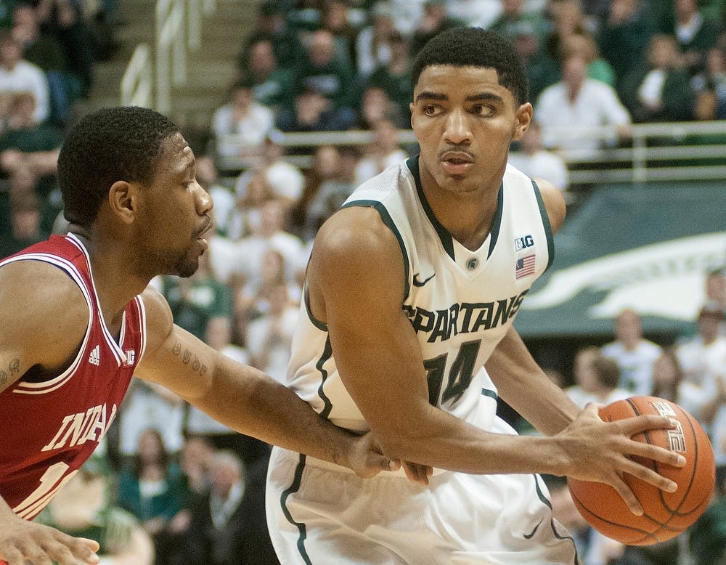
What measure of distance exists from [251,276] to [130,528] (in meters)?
5.04

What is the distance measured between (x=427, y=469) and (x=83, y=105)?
1783 cm

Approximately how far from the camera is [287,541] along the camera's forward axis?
24.5 feet

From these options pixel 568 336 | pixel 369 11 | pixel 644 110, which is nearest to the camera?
pixel 568 336

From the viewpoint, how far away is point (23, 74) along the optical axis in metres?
21.4

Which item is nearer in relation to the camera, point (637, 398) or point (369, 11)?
point (637, 398)

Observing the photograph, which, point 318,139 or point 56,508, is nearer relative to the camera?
point 56,508

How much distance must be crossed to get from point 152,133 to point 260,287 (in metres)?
10.9

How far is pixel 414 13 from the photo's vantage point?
23.3m

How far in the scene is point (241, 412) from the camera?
770 centimetres

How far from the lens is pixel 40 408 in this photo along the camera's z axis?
6.09 meters

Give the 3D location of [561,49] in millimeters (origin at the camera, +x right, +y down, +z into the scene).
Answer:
(1773, -2084, 20484)

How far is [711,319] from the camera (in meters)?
15.6

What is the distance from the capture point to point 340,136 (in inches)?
814

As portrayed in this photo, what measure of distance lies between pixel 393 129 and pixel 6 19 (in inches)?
276

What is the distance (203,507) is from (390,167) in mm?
7741

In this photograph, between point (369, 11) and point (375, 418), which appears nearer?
point (375, 418)

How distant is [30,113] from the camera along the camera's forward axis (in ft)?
66.8

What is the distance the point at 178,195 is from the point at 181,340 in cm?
117

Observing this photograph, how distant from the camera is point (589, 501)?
7078 millimetres

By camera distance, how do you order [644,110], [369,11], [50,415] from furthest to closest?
[369,11]
[644,110]
[50,415]

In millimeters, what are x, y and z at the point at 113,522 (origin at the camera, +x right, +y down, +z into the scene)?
(-1402, 1349, 12898)

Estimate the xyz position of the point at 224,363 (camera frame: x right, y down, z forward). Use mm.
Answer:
(-468, 274, 7762)
